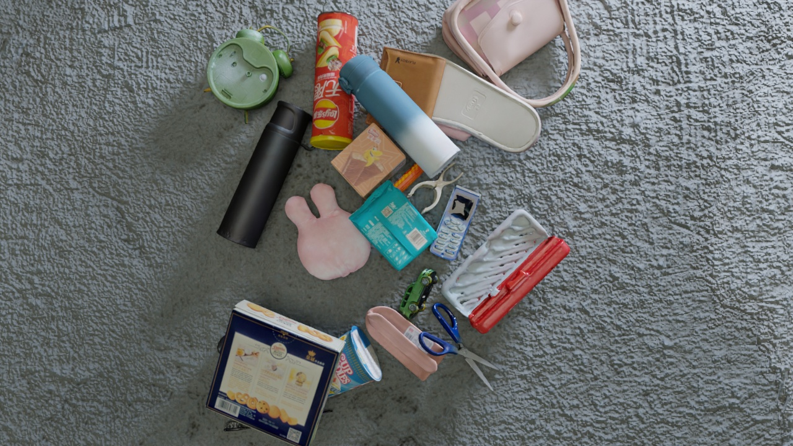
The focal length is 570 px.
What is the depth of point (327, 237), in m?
0.92
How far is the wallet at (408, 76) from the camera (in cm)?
92.5
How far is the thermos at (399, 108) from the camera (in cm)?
88.1
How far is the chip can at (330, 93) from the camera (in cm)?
93.7
